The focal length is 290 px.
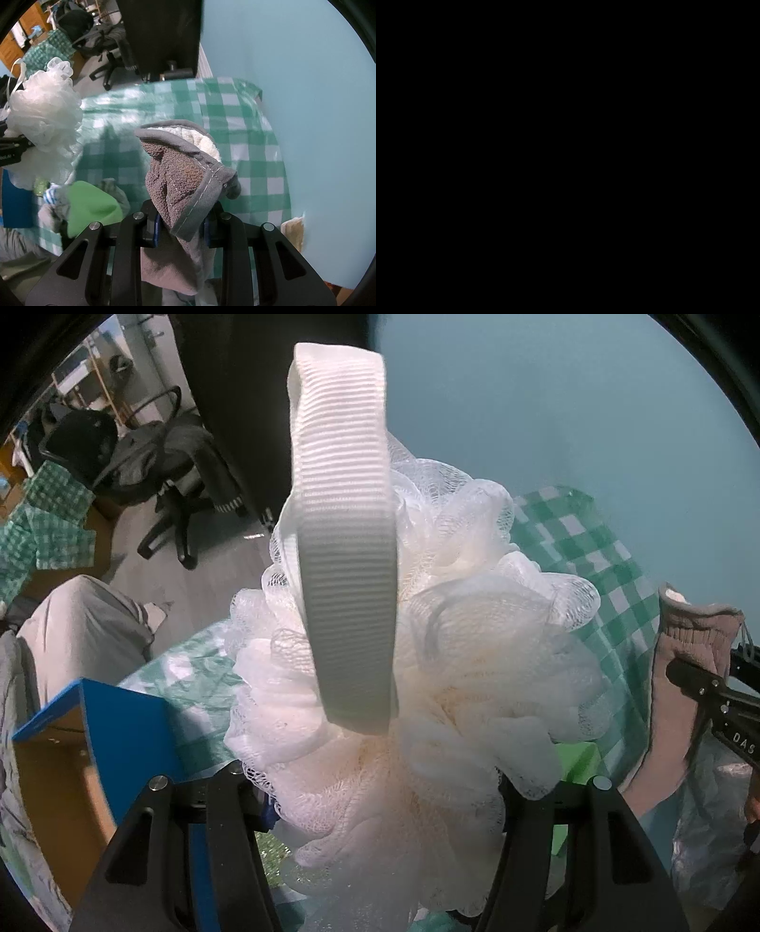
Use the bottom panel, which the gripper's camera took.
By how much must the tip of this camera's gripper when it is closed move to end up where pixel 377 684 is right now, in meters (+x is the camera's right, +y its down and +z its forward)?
(0.000, -0.023, -0.065)

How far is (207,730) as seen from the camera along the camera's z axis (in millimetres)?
209

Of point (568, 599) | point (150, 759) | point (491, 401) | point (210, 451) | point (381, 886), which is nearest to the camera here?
point (381, 886)

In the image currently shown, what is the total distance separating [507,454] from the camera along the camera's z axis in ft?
1.45

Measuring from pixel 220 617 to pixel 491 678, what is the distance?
104.8cm

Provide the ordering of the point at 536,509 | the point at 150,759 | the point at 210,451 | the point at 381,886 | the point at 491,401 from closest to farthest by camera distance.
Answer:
1. the point at 381,886
2. the point at 150,759
3. the point at 536,509
4. the point at 491,401
5. the point at 210,451

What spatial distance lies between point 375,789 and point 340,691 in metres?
0.03

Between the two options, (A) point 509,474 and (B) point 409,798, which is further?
(A) point 509,474

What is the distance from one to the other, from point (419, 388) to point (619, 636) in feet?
2.23

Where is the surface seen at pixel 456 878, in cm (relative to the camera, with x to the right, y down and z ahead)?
(2.2, 7.0, 6.0)

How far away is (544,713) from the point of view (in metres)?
0.07

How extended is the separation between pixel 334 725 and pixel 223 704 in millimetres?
189

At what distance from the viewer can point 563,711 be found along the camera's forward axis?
73 mm

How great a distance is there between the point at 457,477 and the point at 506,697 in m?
0.08

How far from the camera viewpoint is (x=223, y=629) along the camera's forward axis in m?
0.24

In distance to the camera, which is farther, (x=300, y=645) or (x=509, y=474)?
(x=509, y=474)

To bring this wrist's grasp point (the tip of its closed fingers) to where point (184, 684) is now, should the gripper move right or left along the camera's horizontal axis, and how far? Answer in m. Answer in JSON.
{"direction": "left", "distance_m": 0.176}

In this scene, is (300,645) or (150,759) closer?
(300,645)

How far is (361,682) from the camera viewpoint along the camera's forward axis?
0.214ft

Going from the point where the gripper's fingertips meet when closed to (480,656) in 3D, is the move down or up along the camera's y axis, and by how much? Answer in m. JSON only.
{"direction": "up", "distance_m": 0.029}

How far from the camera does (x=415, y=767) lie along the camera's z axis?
0.07m

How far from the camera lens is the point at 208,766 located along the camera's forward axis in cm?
19.9

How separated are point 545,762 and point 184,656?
0.28m

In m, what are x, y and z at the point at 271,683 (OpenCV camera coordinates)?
(-0.032, 0.014, 0.083)

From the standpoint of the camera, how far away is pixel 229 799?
0.200 ft

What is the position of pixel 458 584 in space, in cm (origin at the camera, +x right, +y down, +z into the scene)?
(2.3, -1.4, 8.0)

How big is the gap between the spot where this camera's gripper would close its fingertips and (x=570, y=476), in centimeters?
43.6
